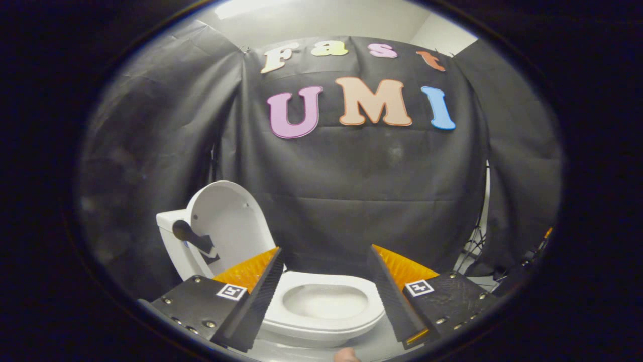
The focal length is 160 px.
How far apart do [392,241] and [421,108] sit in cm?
78.9

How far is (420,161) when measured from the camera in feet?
2.24

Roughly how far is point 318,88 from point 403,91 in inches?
17.94

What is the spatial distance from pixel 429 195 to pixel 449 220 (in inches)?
8.27

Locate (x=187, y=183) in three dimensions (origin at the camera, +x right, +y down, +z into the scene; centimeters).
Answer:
(-60.6, -2.2, 53.2)

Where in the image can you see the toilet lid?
(228, 221)

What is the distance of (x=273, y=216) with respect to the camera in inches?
32.15

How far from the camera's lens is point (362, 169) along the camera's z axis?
2.420 feet

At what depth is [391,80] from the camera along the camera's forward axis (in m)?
0.66

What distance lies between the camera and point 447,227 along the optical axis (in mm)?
666

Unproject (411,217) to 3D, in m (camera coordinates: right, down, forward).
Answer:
(0.400, 0.161, 0.693)

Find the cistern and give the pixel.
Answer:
[168,221]

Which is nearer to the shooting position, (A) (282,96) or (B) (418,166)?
(B) (418,166)

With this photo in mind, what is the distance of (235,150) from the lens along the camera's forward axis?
2.567 ft

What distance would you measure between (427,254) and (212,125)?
1372mm

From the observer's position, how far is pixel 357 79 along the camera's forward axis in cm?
68.4

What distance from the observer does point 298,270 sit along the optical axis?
2.671 ft
